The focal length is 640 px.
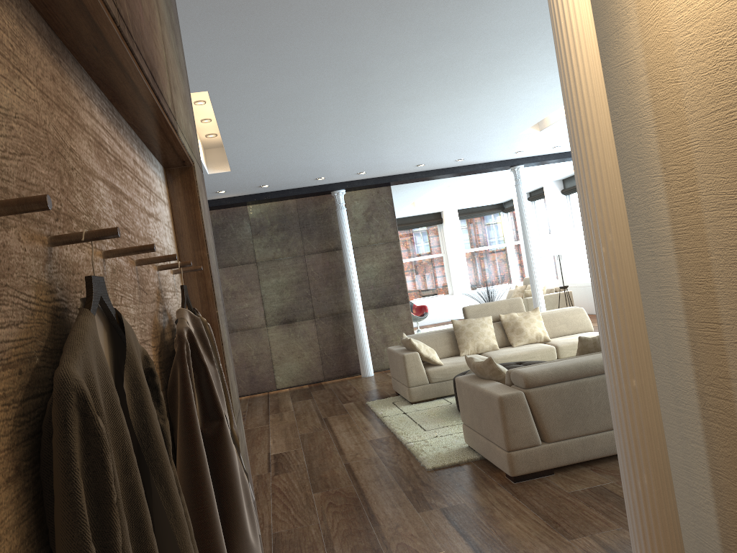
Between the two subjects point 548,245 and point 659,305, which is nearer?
point 659,305

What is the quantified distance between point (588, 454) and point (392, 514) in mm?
1371

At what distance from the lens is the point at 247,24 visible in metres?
3.59

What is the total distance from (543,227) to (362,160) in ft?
29.0

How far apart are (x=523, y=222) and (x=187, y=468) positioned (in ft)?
30.7

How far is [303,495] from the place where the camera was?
4639 mm

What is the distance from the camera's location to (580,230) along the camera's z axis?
551 inches

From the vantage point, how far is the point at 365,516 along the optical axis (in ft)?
13.2

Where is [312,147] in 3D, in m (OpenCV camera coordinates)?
(-0.62, -1.41, 6.98)

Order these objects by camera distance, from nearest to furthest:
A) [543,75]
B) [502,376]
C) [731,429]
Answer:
1. [731,429]
2. [502,376]
3. [543,75]

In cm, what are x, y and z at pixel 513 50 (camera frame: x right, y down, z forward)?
(109, -170, 478)

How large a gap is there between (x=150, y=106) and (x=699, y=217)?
1927mm

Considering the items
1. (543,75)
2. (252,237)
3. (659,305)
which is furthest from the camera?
(252,237)

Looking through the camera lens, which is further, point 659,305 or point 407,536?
point 407,536

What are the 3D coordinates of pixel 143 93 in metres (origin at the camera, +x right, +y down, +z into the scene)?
(-0.52, -0.43, 1.49)

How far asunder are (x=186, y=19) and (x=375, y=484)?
129 inches

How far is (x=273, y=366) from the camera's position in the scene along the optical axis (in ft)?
32.4

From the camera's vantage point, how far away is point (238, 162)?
23.4 ft

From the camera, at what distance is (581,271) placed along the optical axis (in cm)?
1425

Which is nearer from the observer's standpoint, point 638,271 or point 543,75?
point 638,271

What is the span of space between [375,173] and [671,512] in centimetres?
751

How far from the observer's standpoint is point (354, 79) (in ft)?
16.0

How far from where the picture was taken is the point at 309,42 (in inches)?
158
